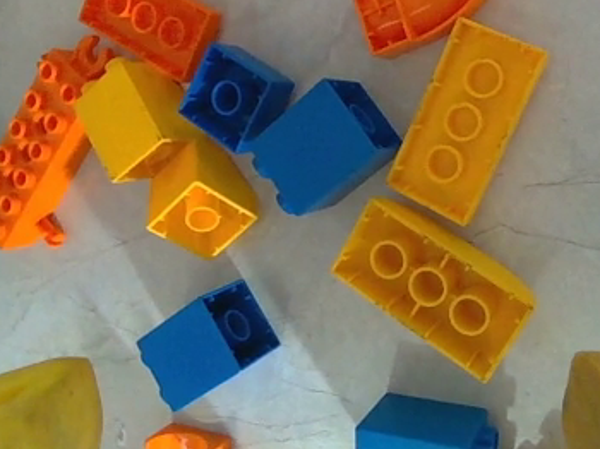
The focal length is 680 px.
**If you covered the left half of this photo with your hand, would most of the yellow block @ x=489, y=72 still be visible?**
Yes

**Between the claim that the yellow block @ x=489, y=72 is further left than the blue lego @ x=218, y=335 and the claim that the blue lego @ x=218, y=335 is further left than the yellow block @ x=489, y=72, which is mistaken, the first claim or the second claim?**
The first claim

